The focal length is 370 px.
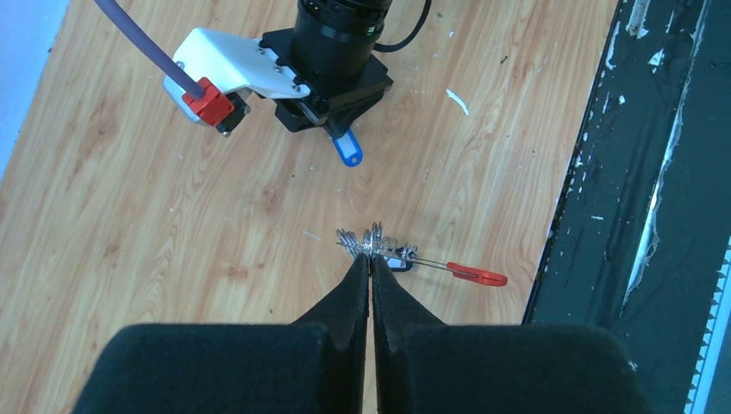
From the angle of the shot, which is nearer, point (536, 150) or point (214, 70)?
point (214, 70)

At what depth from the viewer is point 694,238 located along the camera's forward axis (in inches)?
11.25

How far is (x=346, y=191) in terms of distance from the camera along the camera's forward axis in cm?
37.6

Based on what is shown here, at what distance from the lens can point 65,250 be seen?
0.474 m

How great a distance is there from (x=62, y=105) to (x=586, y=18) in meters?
0.655

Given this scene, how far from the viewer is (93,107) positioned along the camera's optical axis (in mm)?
497

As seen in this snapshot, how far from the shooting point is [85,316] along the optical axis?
0.449 metres

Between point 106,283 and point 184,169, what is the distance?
0.170 meters

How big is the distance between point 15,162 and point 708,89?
81.5 cm

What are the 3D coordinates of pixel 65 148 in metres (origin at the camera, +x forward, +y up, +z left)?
(0.501, 0.084, 0.419)

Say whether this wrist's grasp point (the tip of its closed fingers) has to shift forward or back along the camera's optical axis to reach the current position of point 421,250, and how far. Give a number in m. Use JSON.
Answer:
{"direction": "forward", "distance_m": 0.198}

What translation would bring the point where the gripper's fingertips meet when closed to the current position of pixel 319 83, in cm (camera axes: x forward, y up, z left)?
(10.9, 10.7, 3.6)

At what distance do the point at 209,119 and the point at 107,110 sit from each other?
37.7 centimetres

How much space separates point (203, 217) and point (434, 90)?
287 mm

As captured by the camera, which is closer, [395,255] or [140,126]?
[395,255]

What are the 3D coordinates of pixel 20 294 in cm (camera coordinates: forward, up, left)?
(48.5, -11.0, 46.4)

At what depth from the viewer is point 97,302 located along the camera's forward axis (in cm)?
44.7

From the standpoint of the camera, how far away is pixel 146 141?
462 mm

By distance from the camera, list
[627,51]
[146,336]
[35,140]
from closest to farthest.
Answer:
[146,336], [627,51], [35,140]

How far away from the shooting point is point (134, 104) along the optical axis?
1.563 feet

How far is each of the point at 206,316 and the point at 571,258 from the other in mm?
367

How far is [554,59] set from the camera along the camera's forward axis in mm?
337

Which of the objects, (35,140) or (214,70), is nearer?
(214,70)

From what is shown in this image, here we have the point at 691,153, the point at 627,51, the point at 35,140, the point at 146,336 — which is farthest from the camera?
the point at 35,140

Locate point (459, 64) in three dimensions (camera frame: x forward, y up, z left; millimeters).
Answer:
(362, 143, -85)

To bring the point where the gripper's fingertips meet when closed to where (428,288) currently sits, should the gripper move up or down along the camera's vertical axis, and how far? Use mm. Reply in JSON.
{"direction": "down", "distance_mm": 52}

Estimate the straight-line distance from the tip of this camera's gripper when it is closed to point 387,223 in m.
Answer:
0.211
